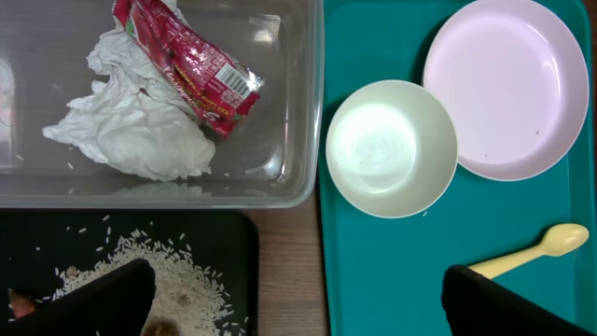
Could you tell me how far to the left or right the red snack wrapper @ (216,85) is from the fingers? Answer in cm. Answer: left: 7.1 cm
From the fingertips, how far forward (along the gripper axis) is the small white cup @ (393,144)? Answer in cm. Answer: about 21.5 cm
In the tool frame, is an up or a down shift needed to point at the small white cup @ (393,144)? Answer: down
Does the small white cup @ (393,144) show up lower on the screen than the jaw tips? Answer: no
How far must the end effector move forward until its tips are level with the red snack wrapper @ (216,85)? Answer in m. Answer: about 0.196 m
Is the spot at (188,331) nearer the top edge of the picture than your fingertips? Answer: no
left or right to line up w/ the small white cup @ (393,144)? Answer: right
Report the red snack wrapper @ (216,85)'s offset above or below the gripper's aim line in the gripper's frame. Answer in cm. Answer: up: 2.2 cm
